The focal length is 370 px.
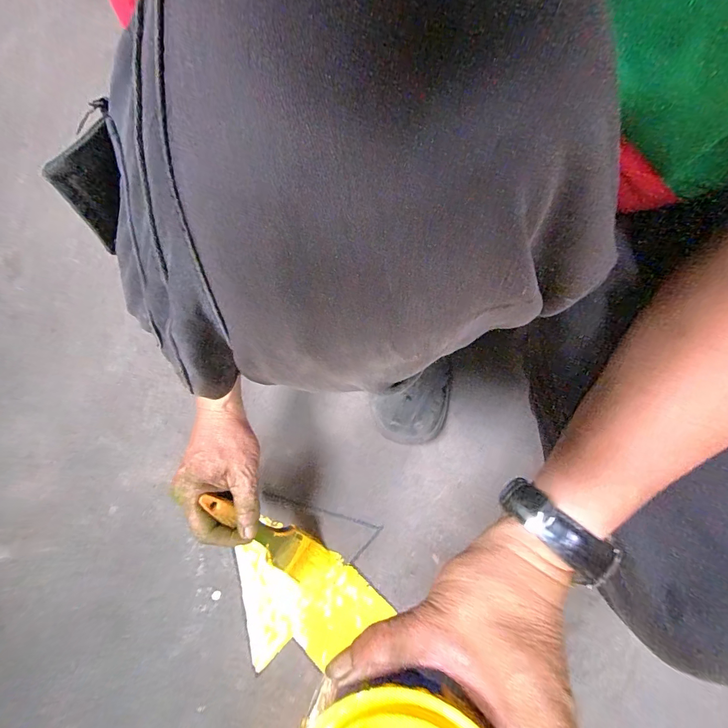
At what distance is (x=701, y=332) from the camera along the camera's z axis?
0.602ft

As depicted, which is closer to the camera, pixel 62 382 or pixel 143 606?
pixel 143 606

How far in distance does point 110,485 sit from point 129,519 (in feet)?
0.165

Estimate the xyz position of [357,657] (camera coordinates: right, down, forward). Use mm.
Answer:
(-3, 140, 175)

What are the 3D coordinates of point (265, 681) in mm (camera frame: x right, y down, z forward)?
(-104, 335, 386)

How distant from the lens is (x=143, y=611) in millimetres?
421

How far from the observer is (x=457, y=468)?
456mm

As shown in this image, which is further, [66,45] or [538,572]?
[66,45]

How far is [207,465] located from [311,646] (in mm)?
237

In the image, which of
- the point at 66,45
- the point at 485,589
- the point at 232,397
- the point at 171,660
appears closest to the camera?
the point at 485,589

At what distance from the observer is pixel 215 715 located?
0.378 m

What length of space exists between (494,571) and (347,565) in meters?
0.278

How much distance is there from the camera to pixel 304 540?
0.409m

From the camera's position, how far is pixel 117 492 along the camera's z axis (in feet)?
1.500

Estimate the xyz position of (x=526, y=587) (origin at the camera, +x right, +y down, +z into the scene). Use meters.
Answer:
(0.081, 0.111, 0.182)

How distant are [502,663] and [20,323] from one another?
0.759 metres

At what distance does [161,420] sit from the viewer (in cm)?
48.8

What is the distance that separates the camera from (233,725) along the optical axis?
0.373m

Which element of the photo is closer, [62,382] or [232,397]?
[232,397]

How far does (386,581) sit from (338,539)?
7.0 cm

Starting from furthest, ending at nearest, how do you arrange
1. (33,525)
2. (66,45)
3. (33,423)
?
(66,45), (33,423), (33,525)

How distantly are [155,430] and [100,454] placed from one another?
0.246ft

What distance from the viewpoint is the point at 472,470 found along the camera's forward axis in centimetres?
45.2
